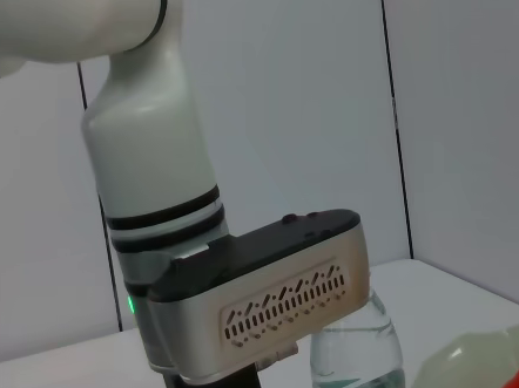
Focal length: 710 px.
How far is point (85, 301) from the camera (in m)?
0.858
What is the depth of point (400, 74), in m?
0.962
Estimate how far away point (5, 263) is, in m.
0.825
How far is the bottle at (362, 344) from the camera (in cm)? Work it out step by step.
Real span ≈ 5.8 cm
Edges: (310, 344), (399, 344)
Span in pixels = 399 − 310 = 89 px
Depth = focal length × real span ÷ span in pixels = 710 × 5.8 ÷ 89 = 46.3 cm
